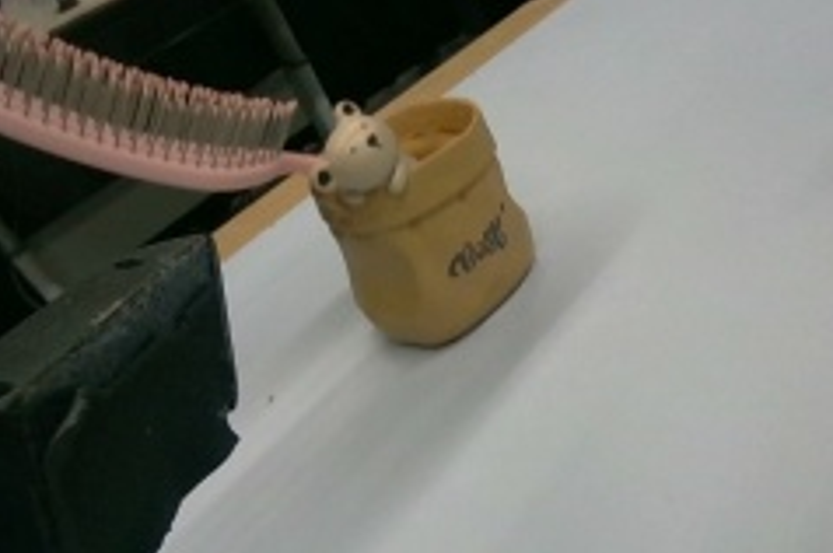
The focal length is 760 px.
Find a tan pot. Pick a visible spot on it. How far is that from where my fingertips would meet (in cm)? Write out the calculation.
Where the fingertips would meet: at (548, 271), depth: about 10.8 cm
Tan pot: at (432, 246), depth: about 30.1 cm
Forward = object depth - fingertip depth = 30.1 - 10.8 = 19.3 cm
Right of the fingertips: about -3.7 cm
Down from the fingertips: about -1.8 cm
Straight-line distance = sqrt(forward^2 + right^2 + down^2) = sqrt(19.3^2 + (-3.7)^2 + (-1.8)^2) = 19.7 cm
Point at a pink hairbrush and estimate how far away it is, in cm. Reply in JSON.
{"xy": [71, 103], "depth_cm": 22.8}
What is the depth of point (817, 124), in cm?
36.7
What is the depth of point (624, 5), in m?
0.587
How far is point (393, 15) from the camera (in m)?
2.443
